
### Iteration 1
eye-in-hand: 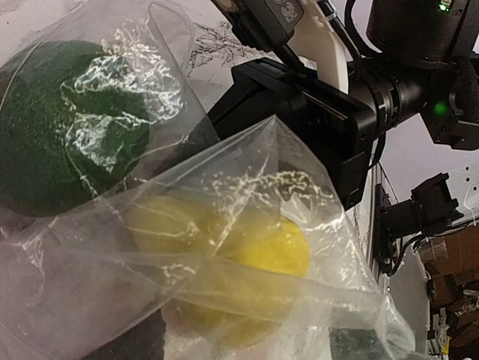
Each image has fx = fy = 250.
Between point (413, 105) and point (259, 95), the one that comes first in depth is point (259, 95).
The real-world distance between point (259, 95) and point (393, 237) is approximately 39 cm.

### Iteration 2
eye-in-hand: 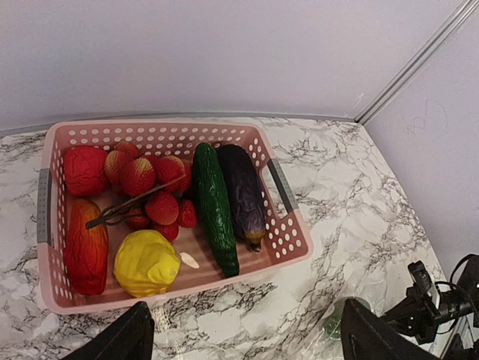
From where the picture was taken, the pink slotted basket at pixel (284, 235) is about 33 cm away.

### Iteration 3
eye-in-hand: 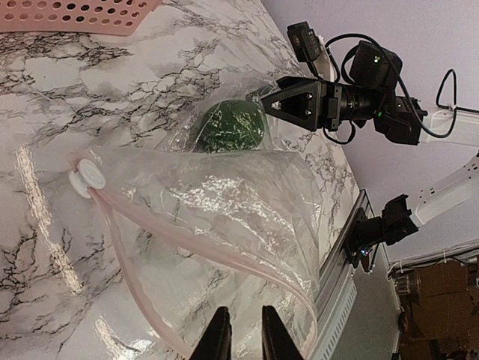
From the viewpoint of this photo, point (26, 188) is 14 cm away.
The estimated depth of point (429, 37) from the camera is 47 cm.
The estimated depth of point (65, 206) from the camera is 16 cm.

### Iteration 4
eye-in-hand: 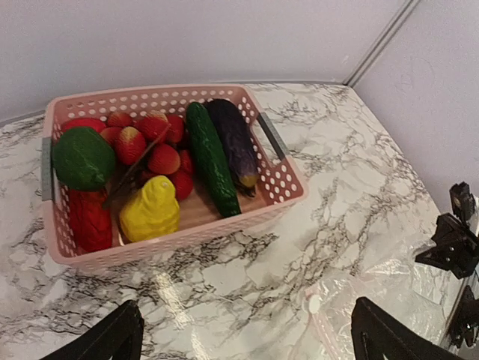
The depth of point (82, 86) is 34 cm.
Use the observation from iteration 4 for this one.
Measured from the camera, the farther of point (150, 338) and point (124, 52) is point (124, 52).
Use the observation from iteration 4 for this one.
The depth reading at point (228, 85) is 37 cm.
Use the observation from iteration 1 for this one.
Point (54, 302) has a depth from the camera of 8 cm.
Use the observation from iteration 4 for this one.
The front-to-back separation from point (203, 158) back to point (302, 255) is 5 cm.
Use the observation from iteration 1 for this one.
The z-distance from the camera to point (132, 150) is 14 cm.
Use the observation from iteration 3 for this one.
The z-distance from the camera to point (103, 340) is 14 cm.
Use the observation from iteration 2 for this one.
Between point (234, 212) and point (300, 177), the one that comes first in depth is point (234, 212).
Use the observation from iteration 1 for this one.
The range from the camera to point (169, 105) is 17 cm.
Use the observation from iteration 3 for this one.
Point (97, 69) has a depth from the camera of 21 cm.
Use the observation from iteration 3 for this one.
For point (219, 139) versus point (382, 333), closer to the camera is point (219, 139).
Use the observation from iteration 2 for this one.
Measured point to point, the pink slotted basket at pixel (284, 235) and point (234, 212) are 7 cm apart.
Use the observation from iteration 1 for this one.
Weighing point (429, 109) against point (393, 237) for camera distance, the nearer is point (429, 109).
